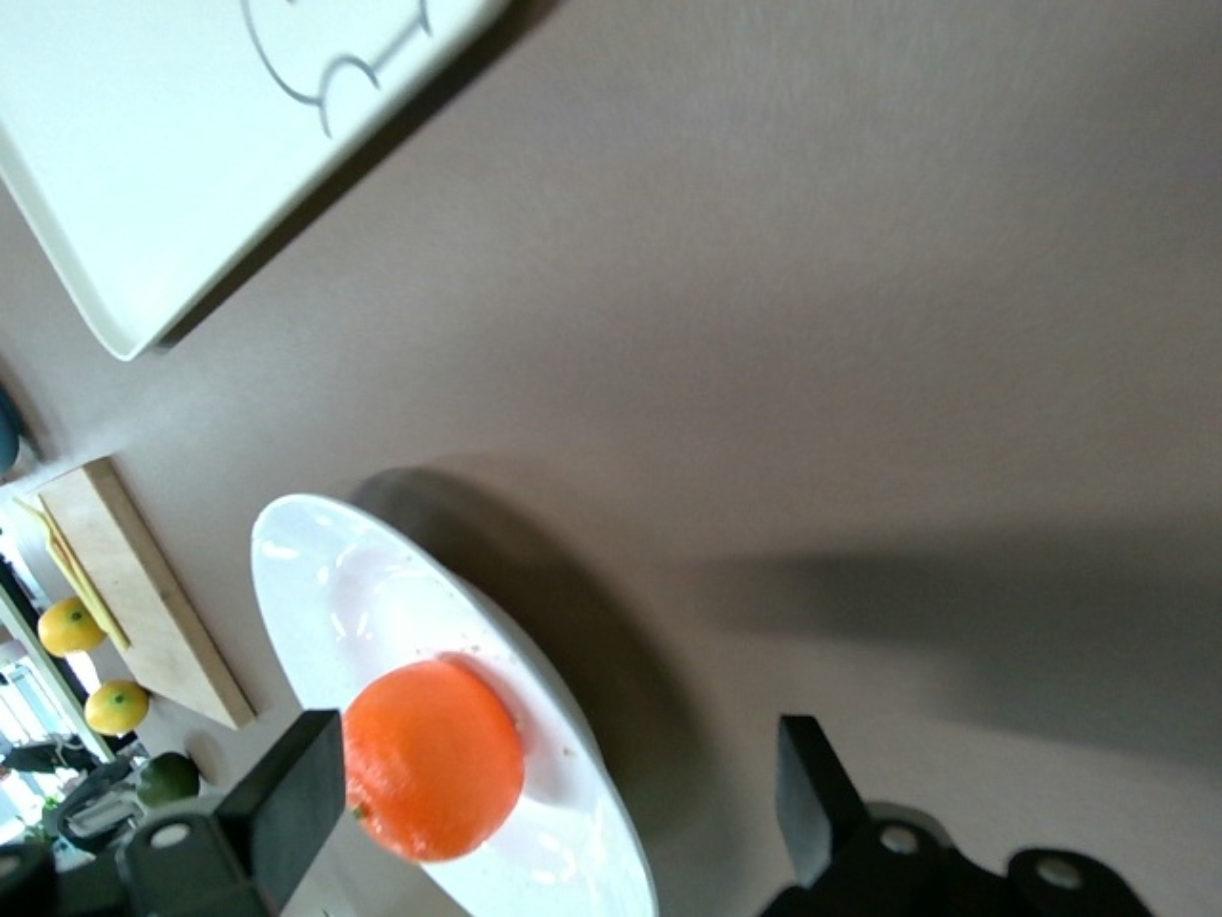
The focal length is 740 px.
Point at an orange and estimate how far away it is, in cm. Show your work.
Pixel: (434, 768)
Edge pixels: (378, 681), (483, 840)
Apparent span = √((483 - 378)² + (840 - 681)²) = 191 px
Real span ≈ 7.0 cm
Distance = focal length × real span / apparent span = 740 × 7.0 / 191 = 27.1 cm
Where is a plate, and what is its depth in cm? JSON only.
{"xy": [358, 606], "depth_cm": 32.1}
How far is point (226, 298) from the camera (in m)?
0.301
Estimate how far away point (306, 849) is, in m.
0.132
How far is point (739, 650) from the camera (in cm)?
19.8
